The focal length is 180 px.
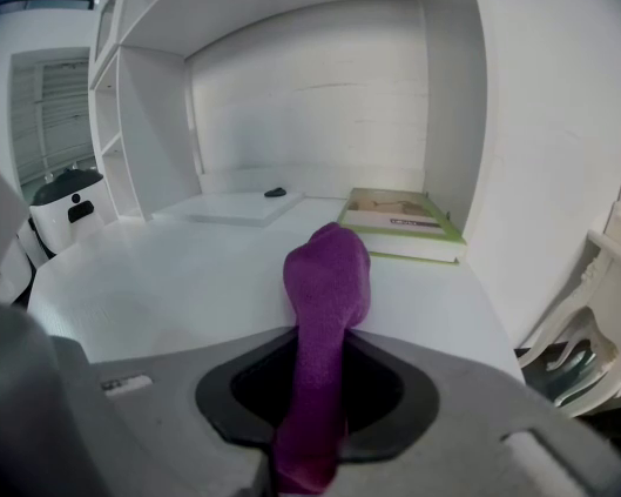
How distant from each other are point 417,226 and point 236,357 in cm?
22.6

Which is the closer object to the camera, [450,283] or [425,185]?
[450,283]

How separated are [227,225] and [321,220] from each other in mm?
176

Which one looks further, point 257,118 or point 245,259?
point 257,118

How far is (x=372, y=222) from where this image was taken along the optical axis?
0.703 ft

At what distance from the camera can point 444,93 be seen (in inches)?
7.24

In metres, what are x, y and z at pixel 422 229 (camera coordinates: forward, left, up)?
(0.192, -0.135, 0.022)

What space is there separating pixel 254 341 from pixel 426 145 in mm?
456

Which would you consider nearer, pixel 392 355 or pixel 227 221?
pixel 392 355

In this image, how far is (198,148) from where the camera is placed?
50.7 centimetres

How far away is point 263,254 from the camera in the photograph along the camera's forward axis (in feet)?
0.738

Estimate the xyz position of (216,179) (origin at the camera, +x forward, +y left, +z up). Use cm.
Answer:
(52.0, 30.7, 22.1)

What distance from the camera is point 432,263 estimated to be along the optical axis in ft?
0.593

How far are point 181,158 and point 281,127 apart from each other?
340mm

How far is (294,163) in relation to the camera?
1.421 ft

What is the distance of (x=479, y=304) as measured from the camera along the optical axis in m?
0.121

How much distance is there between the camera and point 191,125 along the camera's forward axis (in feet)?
1.502

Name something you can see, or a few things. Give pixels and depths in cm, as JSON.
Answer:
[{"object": "cloth", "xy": [323, 327], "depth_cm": 9.6}, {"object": "small dark knob", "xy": [276, 193], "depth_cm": 41.9}, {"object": "flat white tray", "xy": [236, 207], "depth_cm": 36.9}]
